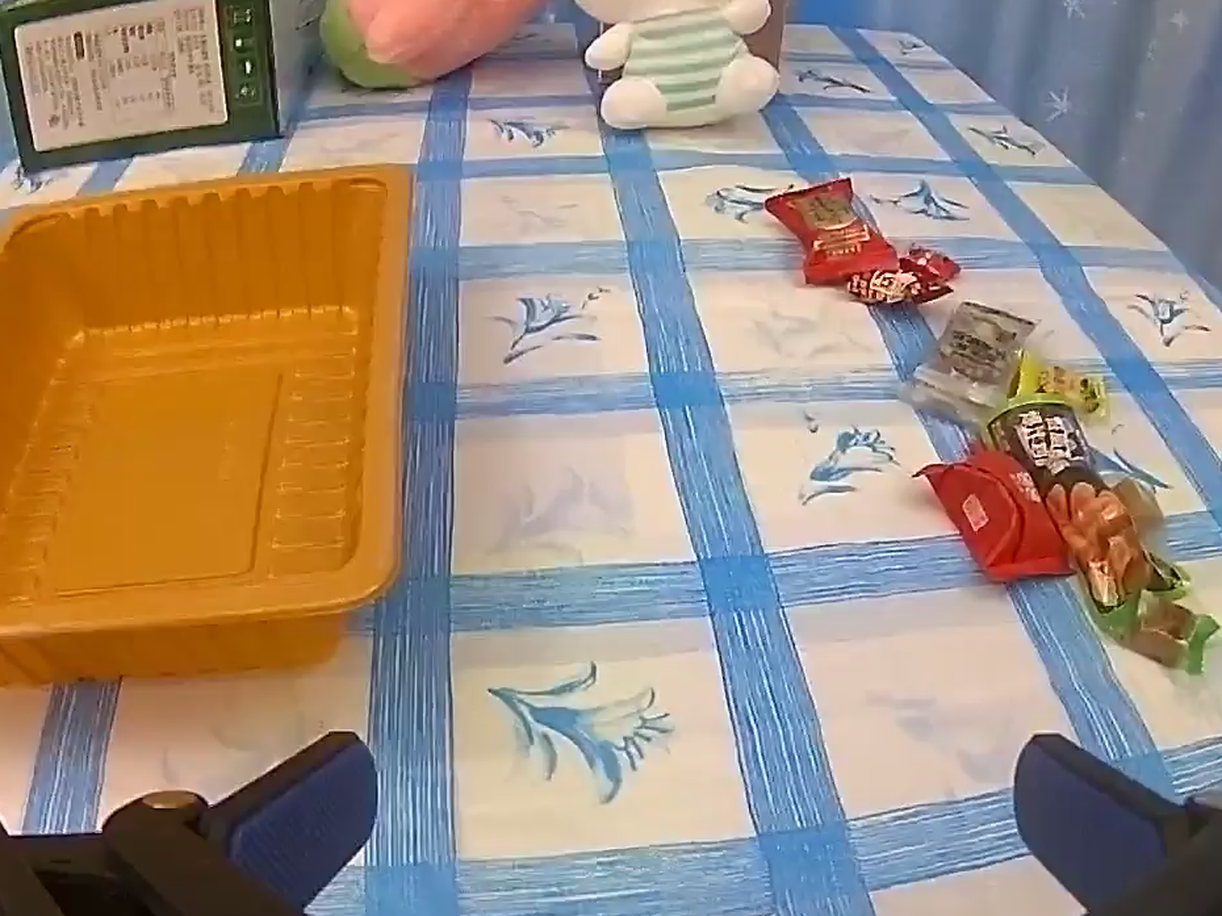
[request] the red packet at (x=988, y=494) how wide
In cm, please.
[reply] about 3.5 cm
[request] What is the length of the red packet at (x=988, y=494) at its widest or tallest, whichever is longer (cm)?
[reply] about 5.5 cm
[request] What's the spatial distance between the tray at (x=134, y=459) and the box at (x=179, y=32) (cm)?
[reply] about 33.8 cm
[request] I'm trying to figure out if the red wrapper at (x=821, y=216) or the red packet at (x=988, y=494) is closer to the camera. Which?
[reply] the red packet
